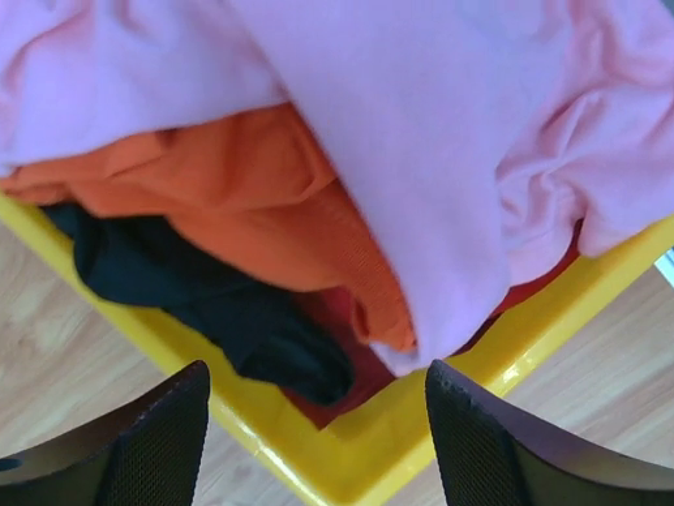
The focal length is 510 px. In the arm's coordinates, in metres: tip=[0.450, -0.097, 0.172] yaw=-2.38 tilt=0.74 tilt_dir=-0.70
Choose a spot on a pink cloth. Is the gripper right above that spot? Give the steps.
Pink cloth: at (479, 127)
Going straight down, the gripper lands at: (340, 326)
Offset right in the picture ~ 0.050 m
Offset up in the picture ~ 0.078 m
Picture right, in the arm's axes = (cos(yaw), sin(yaw)) = (cos(-2.38), sin(-2.38)) = (-0.724, -0.690)
Picture up, in the arm's axes = (-sin(yaw), cos(yaw)) = (0.690, -0.724)
Move = offset right * picture right + offset up * picture up = 0.050 * (-0.724, -0.690) + 0.078 * (0.690, -0.724) = (0.018, -0.091) m
New position = tip + move = (0.450, -0.097) + (0.018, -0.091) = (0.468, -0.188) m
Length of the move = sqrt(0.018**2 + (-0.091)**2) = 0.093 m
Lined up (within 0.02 m)? 0.093 >= 0.02, so no
